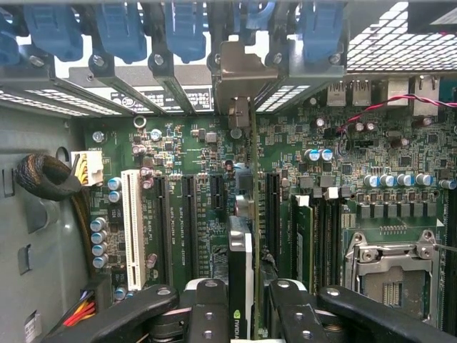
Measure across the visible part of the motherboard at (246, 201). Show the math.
Real span ≈ 27.2 cm
Edges: (92, 188), (446, 218)
Span in pixels = √((446 − 92)² + (218 − 188)²) = 355 px
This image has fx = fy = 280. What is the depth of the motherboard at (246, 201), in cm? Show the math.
Distance from the camera = focal length × real span / span in pixels = 280 × 27.2 / 355 = 21.5 cm
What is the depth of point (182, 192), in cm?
20.8
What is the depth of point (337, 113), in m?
0.202
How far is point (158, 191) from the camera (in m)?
0.205
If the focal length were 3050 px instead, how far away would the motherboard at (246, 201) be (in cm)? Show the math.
Distance from the camera = focal length × real span / span in pixels = 3050 × 27.2 / 355 = 233.7 cm
